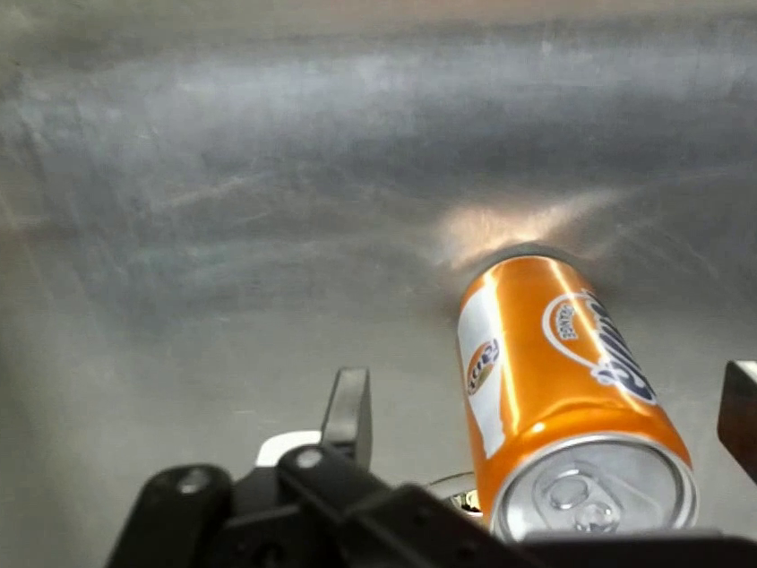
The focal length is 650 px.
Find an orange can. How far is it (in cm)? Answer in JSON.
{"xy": [581, 462], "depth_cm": 16.3}
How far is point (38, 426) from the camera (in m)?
0.246
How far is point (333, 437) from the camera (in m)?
0.125
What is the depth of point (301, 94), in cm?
21.9
